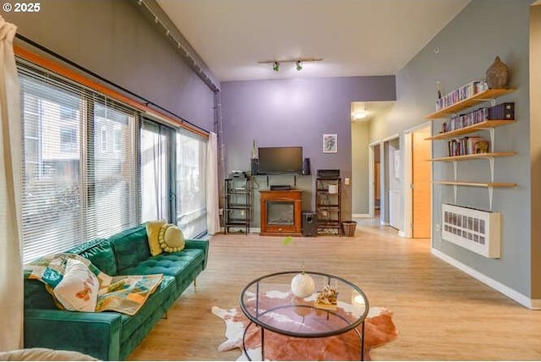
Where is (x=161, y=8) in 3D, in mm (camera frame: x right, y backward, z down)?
(-1394, -3293, -2201)

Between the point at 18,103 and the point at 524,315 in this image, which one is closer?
the point at 18,103

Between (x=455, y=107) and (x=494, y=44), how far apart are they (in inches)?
29.3

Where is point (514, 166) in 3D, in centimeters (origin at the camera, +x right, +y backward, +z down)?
(250, -265, -15)

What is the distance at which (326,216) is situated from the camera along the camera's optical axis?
580 centimetres

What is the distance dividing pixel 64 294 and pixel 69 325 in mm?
209

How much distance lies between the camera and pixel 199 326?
2.18 metres

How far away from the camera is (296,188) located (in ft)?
19.2

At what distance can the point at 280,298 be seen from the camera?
2.11 metres

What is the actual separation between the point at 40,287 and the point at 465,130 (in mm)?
4304

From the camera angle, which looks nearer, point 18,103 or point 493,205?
point 18,103

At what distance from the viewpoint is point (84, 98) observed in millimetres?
2348

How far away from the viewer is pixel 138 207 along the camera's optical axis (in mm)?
3172

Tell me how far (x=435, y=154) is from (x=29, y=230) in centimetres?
501

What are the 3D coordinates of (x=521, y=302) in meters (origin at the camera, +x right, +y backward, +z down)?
(2.45, -2.53, 1.19)

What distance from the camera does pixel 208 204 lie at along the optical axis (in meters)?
5.48

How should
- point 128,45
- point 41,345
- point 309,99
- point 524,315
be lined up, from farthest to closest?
point 309,99 → point 128,45 → point 524,315 → point 41,345

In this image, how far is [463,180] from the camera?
3.46 metres

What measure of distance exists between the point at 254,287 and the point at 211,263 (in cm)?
143

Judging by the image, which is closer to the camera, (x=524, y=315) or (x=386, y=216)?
(x=524, y=315)

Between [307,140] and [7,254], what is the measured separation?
5.16 m

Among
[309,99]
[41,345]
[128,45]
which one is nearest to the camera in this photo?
[41,345]

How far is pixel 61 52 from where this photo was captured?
2.04 metres
